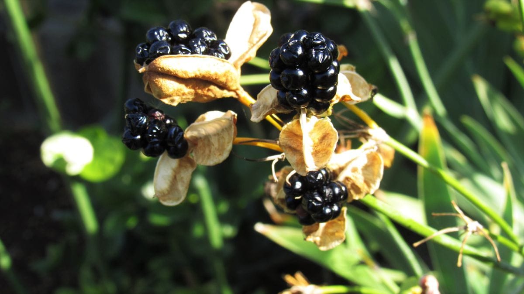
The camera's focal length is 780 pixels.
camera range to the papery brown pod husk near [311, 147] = 203 millimeters.
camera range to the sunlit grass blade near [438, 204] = 276 millimeters.
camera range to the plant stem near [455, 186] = 228 millimeters.
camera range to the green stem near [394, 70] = 312 millimeters.
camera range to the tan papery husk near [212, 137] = 219 millimeters.
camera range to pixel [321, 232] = 230 millimeters.
